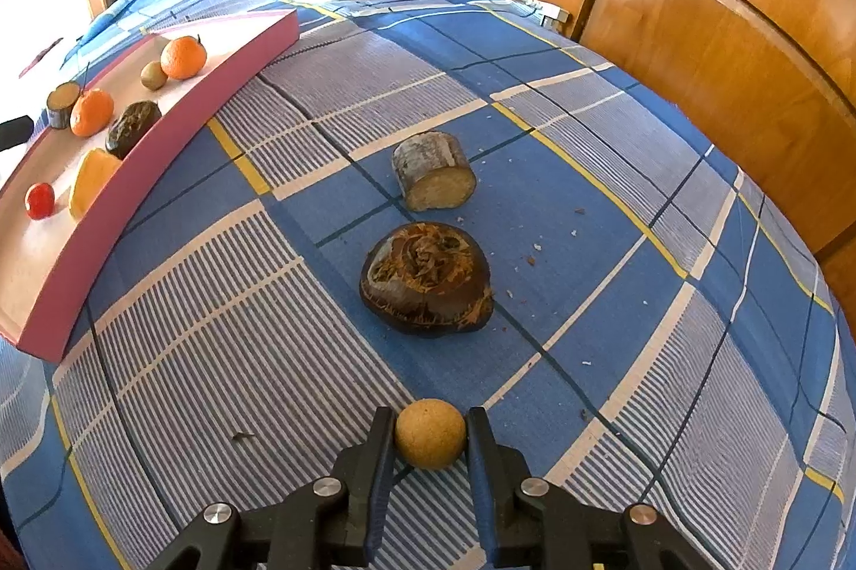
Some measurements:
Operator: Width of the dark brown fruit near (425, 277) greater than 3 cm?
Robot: yes
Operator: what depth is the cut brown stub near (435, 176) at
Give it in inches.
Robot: 5.6 in
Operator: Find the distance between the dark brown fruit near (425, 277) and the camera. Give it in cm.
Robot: 12.5 cm
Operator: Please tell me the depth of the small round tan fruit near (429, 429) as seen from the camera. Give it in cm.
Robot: 10.4 cm
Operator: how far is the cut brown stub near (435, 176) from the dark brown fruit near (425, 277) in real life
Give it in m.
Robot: 0.049 m
